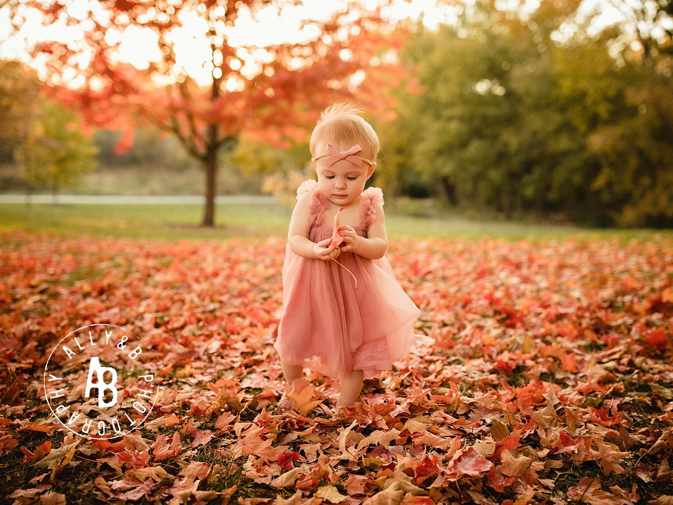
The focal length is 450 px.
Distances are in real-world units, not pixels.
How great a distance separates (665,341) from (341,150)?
9.17ft

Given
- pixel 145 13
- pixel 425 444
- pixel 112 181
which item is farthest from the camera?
pixel 112 181

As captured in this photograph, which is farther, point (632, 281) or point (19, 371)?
point (632, 281)

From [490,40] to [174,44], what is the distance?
1545 centimetres

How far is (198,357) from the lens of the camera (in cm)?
320

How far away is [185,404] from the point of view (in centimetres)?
255

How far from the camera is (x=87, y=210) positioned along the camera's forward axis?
17.0 metres

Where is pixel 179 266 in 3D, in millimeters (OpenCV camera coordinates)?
(-2098, 189, 6045)

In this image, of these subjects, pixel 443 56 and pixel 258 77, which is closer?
pixel 258 77

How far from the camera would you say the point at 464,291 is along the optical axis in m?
4.92

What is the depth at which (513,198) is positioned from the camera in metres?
22.5

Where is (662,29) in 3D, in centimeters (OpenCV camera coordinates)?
(956, -654, 1309)

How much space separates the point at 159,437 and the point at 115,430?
0.96ft

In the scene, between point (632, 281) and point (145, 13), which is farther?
point (145, 13)

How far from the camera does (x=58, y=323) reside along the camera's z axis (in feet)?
12.1

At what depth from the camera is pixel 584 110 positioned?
680 inches

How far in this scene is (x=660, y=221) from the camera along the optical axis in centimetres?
1573

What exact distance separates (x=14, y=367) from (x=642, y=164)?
60.2 feet

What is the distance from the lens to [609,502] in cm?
173

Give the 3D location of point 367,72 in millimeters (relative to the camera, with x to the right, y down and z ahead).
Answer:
(724, -4152, 10385)

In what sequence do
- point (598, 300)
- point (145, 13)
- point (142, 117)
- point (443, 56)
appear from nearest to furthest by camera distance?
point (598, 300) → point (145, 13) → point (142, 117) → point (443, 56)

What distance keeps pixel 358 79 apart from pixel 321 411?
9.42m

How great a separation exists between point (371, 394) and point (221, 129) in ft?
38.2
